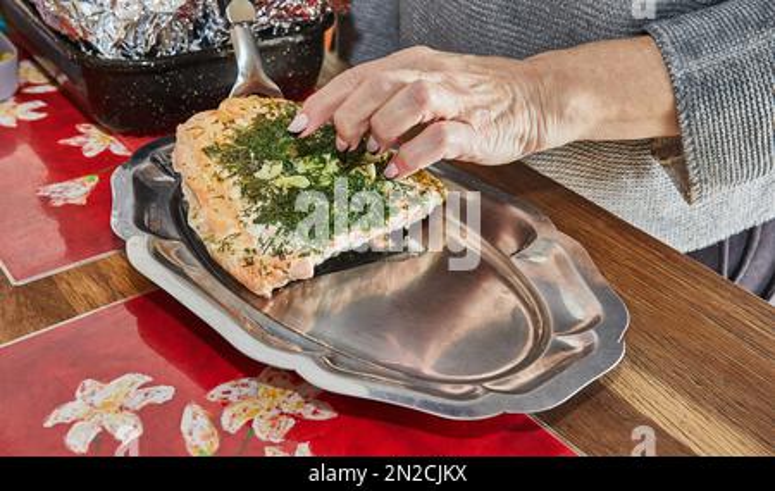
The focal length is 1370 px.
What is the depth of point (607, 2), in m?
1.084
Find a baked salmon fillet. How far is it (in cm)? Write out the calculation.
Pixel: (286, 193)
Edge pixels: (176, 169), (427, 214)
Size in pixels = √((427 − 176)² + (214 − 169)²) = 255 px
Real size ≈ 18.9 cm
Distance = focal length × real size ÷ size in pixels = 1370 × 18.9 ÷ 255 = 101.5 cm
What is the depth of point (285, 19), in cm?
118.0
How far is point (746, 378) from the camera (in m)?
0.927
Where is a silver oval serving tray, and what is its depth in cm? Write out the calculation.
Pixel: (402, 304)
Edge pixels: (128, 252), (624, 345)
Size in pixels = √((624 − 128)² + (345 − 252)²) = 505 px
Real size ≈ 35.1 cm
Distance = focal length × real size ÷ size in pixels = 1370 × 35.1 ÷ 505 = 95.2 cm
